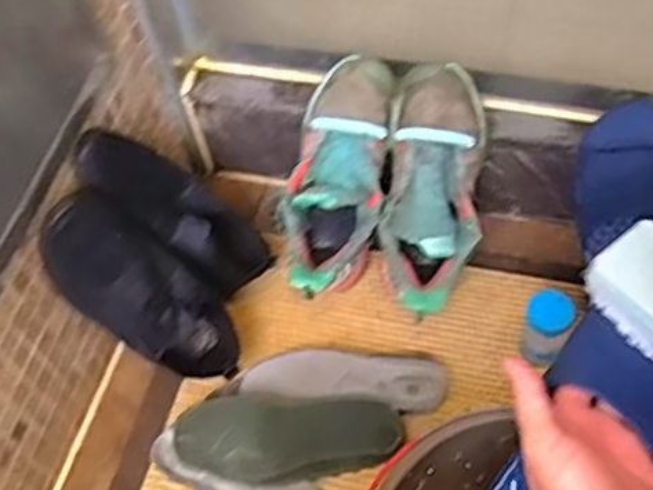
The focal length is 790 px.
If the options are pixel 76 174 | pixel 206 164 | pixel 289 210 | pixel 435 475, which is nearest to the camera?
pixel 435 475

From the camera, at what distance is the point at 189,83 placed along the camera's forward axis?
1.006 m

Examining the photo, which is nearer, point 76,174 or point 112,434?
point 76,174

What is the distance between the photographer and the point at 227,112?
1001 millimetres

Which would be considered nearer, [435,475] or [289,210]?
[435,475]

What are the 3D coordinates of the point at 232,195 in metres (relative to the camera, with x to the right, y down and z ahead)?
(-0.132, -0.070, 1.111)

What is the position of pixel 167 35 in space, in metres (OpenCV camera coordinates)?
(-0.191, -0.253, 0.954)

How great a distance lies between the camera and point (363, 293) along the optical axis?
0.965 m

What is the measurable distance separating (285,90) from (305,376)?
357 mm

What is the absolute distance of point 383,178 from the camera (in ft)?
2.894

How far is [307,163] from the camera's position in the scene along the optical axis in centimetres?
90.6

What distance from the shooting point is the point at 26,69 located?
0.708 meters

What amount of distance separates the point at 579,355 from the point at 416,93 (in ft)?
1.288

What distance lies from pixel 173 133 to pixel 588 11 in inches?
28.56

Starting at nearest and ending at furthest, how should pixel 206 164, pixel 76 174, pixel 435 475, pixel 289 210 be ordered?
pixel 435 475, pixel 76 174, pixel 289 210, pixel 206 164

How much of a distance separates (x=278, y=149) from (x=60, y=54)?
1.049 ft

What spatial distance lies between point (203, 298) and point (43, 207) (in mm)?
186

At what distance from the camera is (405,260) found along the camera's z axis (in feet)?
2.871

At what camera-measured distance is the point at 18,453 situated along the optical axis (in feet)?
2.641

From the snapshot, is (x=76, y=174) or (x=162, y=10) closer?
(x=76, y=174)

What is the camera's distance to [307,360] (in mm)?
908

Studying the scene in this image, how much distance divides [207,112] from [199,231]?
0.728 feet

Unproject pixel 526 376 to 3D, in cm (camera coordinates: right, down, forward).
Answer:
(12.4, 8.2, 48.4)
